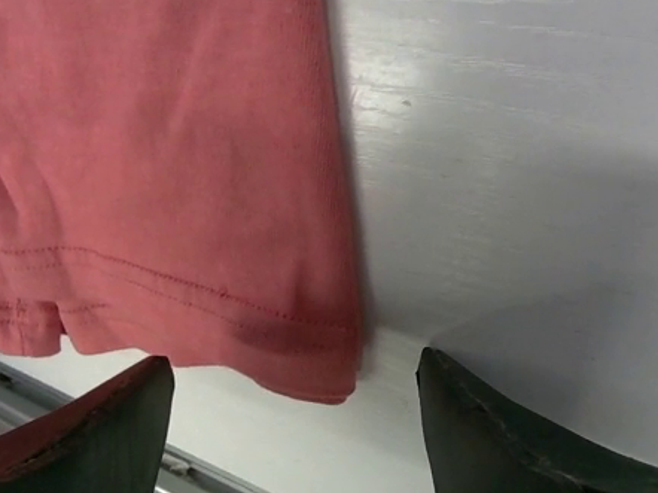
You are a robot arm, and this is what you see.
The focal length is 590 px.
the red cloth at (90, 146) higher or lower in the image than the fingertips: higher
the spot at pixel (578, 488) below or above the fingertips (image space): below
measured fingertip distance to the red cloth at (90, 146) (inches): 3.3
